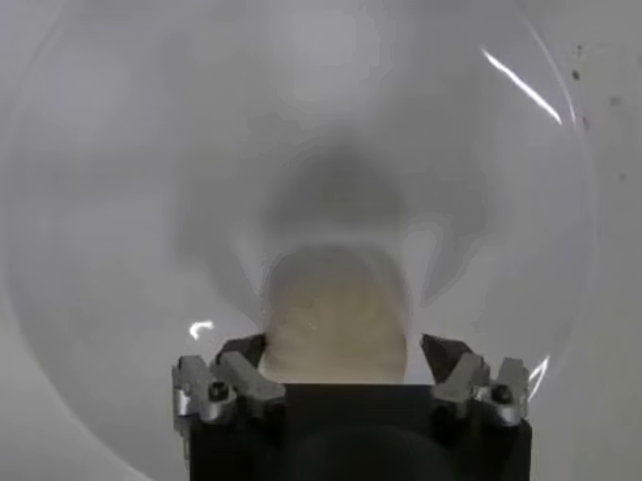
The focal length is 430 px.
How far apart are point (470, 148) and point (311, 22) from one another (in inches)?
4.40

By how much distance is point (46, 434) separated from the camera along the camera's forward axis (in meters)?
0.230

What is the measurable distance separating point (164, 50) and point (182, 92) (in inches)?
0.86

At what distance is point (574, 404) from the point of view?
0.267 metres

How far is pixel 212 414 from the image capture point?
0.450 ft

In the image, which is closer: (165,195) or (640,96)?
(165,195)

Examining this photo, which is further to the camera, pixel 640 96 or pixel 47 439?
pixel 640 96

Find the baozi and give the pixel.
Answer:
(334, 320)

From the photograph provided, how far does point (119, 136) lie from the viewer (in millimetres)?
223

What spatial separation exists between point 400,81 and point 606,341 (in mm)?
208

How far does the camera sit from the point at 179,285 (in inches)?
9.15

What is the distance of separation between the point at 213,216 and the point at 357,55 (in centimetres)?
11.9

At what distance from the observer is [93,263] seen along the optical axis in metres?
0.225

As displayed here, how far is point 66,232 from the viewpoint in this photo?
220mm

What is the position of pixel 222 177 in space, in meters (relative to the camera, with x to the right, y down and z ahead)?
(-0.053, -0.034, 0.234)

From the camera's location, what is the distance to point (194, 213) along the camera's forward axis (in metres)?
0.233

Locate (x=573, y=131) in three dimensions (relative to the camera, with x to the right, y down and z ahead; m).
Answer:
(0.152, -0.066, 0.254)

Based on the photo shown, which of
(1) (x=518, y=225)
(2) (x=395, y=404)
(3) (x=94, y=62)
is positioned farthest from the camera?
(1) (x=518, y=225)
